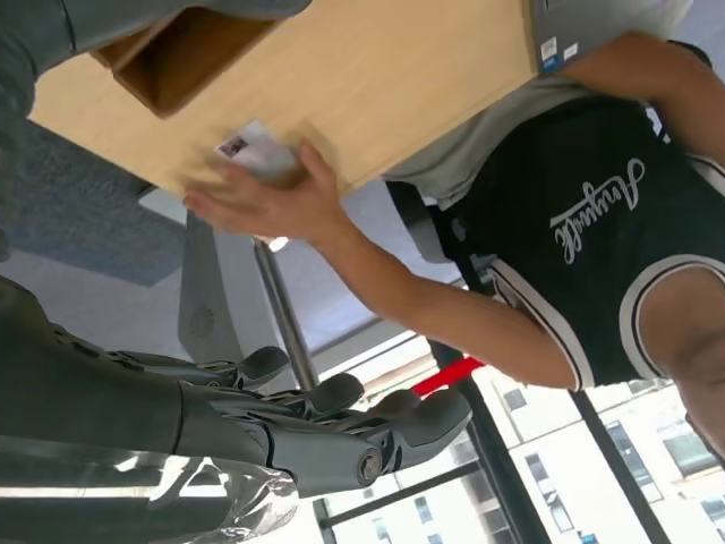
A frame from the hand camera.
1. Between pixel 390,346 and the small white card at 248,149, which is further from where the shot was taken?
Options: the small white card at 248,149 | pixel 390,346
pixel 390,346
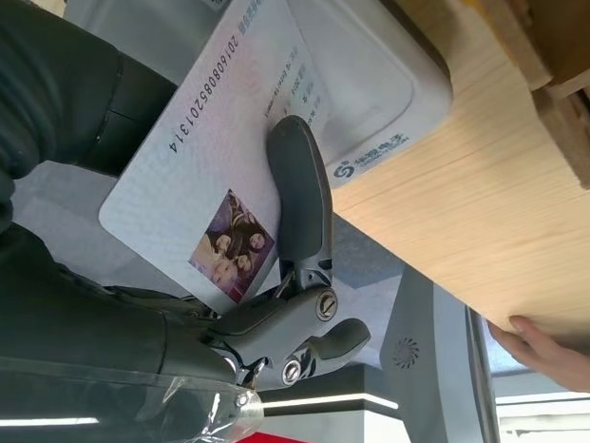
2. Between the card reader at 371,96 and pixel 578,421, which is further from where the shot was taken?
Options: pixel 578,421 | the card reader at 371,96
pixel 578,421
